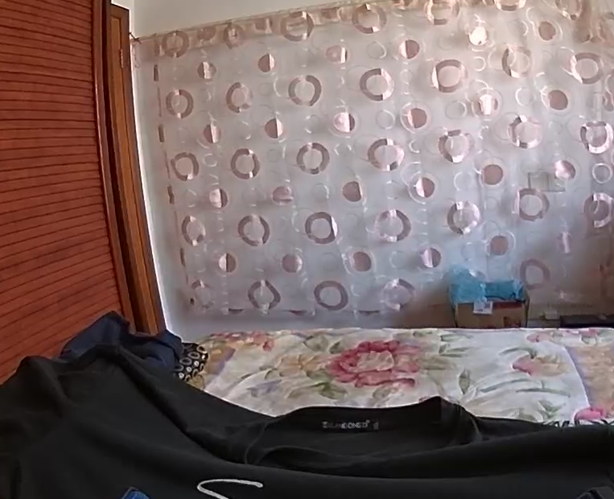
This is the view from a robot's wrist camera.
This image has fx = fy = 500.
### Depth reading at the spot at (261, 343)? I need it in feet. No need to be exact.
Maybe 5 ft.

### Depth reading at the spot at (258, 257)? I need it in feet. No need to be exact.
Maybe 8 ft.

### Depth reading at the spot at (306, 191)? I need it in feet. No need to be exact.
Maybe 8 ft.

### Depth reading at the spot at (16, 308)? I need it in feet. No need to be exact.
Maybe 4 ft.

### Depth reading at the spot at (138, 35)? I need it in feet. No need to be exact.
Maybe 8 ft.

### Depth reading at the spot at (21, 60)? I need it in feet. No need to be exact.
Maybe 4 ft.

